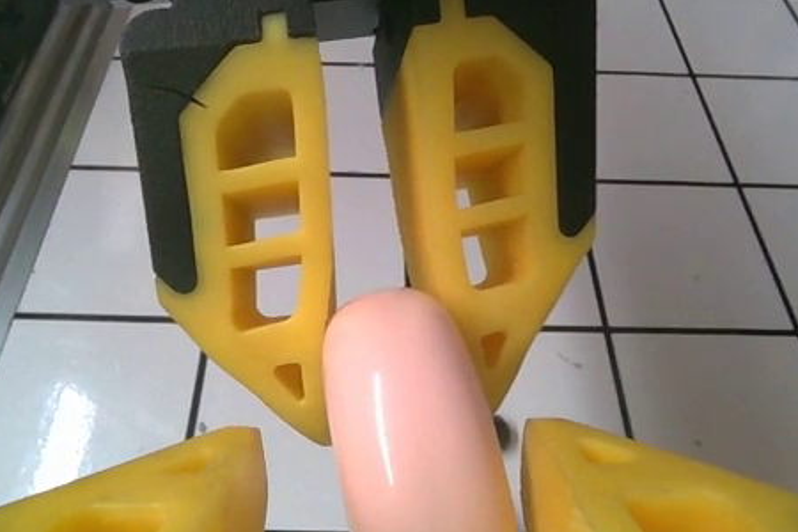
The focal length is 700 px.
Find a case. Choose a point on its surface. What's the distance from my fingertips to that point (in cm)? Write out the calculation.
Where the fingertips would meet: at (390, 460), depth ≈ 9.3 cm
Case: at (421, 479), depth ≈ 7.9 cm
Ahead = object depth - fingertip depth = 7.9 - 9.3 = -1.4 cm
Right of the fingertips ≈ 0.3 cm
Down from the fingertips ≈ -0.3 cm
Straight-line distance = √(ahead² + right² + down²) = √((-1.4)² + 0.3² + (-0.3)²) = 1.5 cm
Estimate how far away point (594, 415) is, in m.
0.326
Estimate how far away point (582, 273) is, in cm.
37.6
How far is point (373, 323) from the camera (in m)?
0.092
